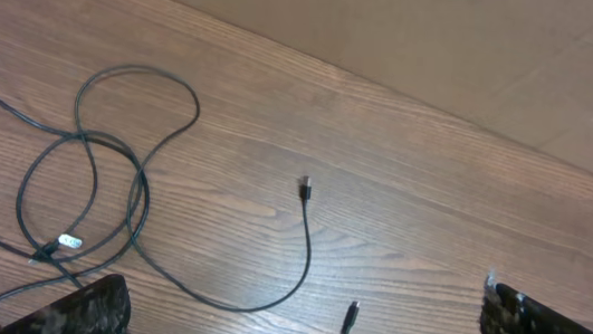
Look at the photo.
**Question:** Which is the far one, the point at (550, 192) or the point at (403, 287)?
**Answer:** point at (550, 192)

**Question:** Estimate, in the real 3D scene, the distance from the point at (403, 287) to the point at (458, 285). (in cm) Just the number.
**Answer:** 8.6

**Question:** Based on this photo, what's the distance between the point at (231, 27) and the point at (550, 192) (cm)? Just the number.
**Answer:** 59.1

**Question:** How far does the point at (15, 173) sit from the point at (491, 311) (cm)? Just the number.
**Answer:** 50.9

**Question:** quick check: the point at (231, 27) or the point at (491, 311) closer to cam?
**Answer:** point at (491, 311)

